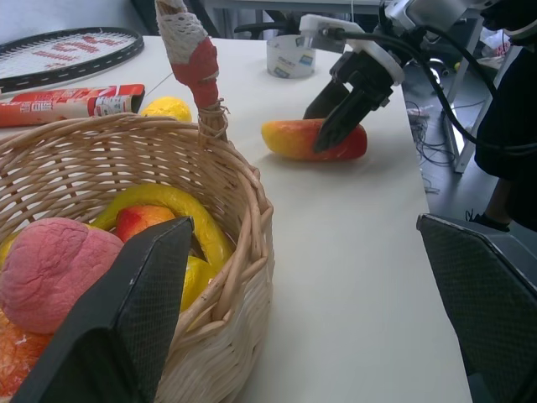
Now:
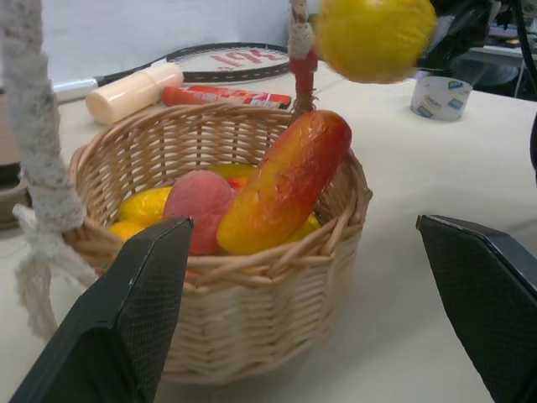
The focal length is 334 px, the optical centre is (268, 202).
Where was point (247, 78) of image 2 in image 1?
[86, 72]
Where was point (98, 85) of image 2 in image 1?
out of view
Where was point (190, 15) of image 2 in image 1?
out of view
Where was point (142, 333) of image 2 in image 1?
on the gripper
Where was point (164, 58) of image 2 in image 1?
out of view
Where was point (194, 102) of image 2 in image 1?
[25, 115]
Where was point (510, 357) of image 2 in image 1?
on the gripper
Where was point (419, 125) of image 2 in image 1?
[279, 87]
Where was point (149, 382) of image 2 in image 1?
on the gripper
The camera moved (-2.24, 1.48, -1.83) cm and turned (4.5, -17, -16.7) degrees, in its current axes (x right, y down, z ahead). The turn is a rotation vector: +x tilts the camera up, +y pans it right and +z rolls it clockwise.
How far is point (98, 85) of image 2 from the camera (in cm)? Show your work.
Same point in image 1: out of view, so can't triangulate
Estimated depth: about 60.1 cm
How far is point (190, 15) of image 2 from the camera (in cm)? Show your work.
Same point in image 1: out of view, so can't triangulate
Estimated depth: about 76.4 cm
